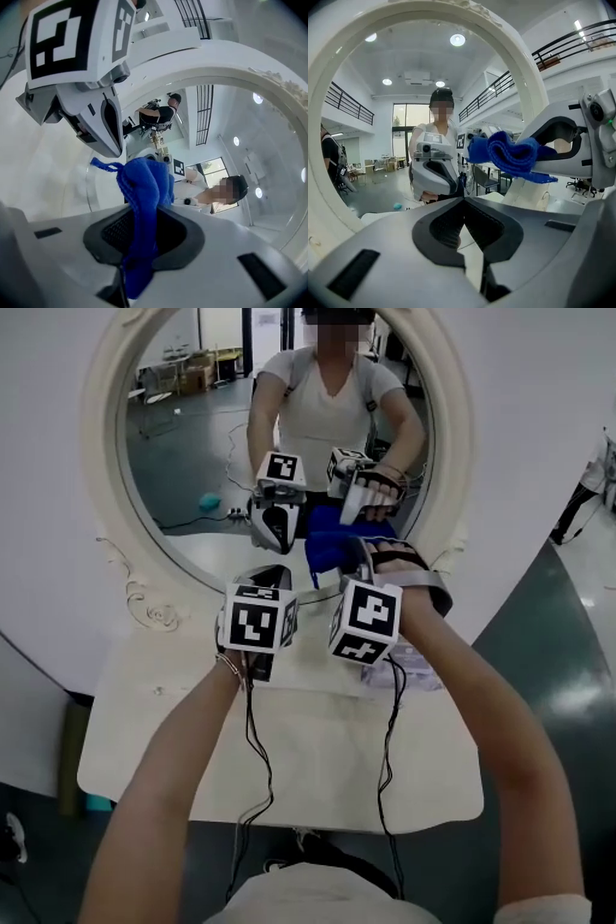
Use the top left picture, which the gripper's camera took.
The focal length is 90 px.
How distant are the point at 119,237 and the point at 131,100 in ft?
1.133

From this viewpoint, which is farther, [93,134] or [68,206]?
[68,206]

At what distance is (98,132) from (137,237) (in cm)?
11.5

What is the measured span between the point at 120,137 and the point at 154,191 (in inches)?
3.95

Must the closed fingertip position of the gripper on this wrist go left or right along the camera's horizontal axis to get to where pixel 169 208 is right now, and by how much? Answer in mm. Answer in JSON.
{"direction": "right", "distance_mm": 31}

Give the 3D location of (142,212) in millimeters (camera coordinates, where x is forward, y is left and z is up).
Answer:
(77, 11, -55)

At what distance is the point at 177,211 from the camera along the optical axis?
0.074 meters

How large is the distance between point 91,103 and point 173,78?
300 millimetres

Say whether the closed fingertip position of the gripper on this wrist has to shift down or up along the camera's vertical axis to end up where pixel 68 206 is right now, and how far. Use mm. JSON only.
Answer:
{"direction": "down", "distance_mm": 57}

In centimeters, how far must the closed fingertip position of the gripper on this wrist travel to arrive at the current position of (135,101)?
30.6

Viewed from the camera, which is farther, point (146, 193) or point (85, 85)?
point (146, 193)

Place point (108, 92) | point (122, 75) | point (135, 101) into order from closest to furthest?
point (122, 75) → point (108, 92) → point (135, 101)

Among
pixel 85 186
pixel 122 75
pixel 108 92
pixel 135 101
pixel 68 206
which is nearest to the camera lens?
pixel 122 75

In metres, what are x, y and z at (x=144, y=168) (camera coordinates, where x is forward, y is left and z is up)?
(0.094, 0.010, -0.015)

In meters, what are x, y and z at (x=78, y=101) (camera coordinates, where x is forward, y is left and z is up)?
(0.053, 0.059, 0.042)

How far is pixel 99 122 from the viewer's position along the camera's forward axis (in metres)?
0.086

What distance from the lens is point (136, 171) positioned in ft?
0.302

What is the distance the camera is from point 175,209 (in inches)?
3.18

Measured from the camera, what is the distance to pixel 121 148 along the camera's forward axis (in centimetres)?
14.8

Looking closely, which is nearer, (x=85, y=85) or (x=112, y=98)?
(x=85, y=85)

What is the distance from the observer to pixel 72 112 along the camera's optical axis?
0.050 m

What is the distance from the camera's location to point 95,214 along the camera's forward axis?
0.059 metres

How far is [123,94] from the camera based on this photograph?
0.276 m

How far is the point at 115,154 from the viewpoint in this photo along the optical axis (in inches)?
5.17

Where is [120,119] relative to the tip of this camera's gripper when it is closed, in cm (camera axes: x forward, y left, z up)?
(3.3, 3.9, 11.1)
